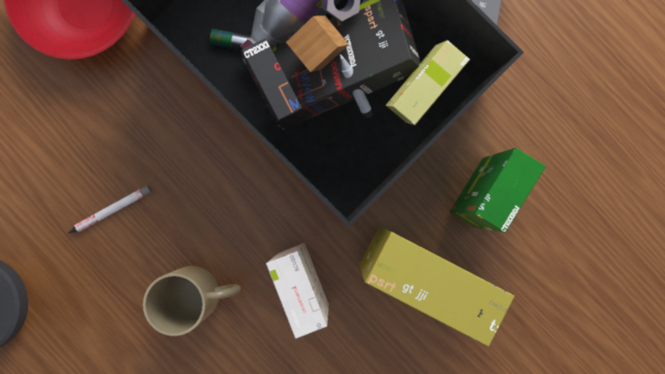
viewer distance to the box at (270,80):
0.790 m.
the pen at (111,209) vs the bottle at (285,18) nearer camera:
The bottle.
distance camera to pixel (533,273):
0.988 m.
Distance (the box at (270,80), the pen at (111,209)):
0.331 m.
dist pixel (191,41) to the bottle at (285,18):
0.195 m.
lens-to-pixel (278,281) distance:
0.813 m.
